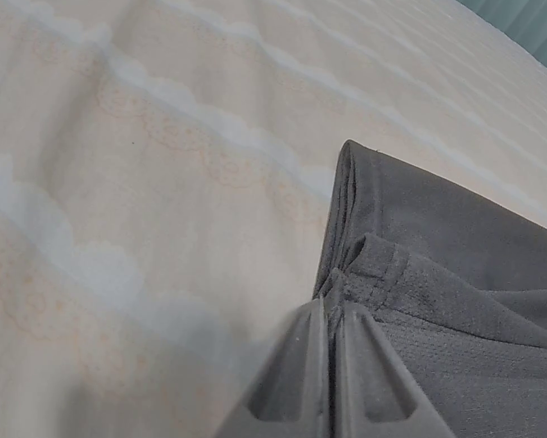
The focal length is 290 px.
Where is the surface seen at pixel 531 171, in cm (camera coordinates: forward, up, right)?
(19.9, 3.3, 23.3)

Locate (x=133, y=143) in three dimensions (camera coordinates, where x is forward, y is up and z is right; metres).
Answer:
(0.108, 0.027, -0.055)

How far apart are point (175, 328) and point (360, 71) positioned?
19.5 centimetres

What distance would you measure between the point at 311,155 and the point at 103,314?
103 mm

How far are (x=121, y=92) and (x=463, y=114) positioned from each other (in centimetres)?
25.4

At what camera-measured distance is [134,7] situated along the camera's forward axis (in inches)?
5.85

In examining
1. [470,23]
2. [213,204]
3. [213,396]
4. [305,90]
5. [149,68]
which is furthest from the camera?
[470,23]

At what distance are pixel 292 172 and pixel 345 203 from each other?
2.6 cm

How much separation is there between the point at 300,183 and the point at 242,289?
0.05 meters

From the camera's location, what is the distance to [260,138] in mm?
128

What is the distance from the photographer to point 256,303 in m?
0.09

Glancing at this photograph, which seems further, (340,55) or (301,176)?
(340,55)

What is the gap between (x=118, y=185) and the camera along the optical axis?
9.9cm

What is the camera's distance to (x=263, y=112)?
13.7 cm

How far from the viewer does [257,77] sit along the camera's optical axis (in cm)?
14.9

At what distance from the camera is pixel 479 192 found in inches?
6.19

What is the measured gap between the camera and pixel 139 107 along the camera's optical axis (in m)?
0.12

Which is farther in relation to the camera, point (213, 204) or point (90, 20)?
point (90, 20)

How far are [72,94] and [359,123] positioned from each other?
0.475ft

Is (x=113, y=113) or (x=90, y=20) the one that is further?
(x=90, y=20)

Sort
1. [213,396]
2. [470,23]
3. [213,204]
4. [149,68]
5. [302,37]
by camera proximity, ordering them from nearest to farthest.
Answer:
1. [213,396]
2. [213,204]
3. [149,68]
4. [302,37]
5. [470,23]

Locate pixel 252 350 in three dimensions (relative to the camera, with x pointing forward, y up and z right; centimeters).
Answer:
(8.7, -3.9, -0.7)

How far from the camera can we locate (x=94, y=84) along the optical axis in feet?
0.37
